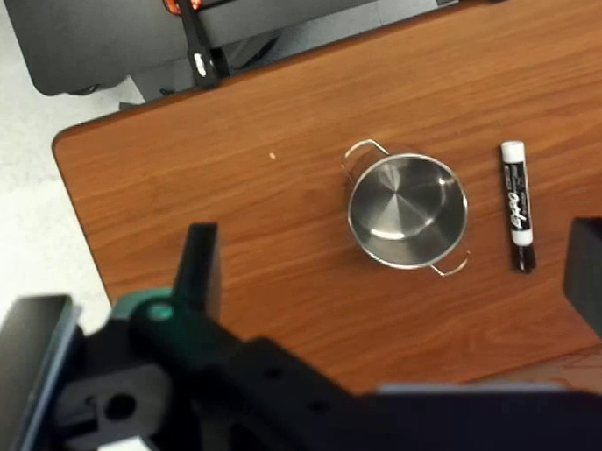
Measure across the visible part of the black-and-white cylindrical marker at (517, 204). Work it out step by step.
True size ~ 12.4 cm
Edges: (511, 141), (524, 272)
Size in pixels = sqrt((524 - 511)**2 + (272 - 141)**2) = 132 px
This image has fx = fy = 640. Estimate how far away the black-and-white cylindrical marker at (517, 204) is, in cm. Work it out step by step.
Distance = focal length * true size / size in pixels = 640 * 12.4 / 132 = 60.1 cm
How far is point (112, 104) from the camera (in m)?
1.453
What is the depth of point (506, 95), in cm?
57.7
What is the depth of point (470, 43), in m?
0.571
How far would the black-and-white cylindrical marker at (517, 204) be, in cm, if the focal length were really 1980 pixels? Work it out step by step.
Distance = focal length * true size / size in pixels = 1980 * 12.4 / 132 = 186.0 cm
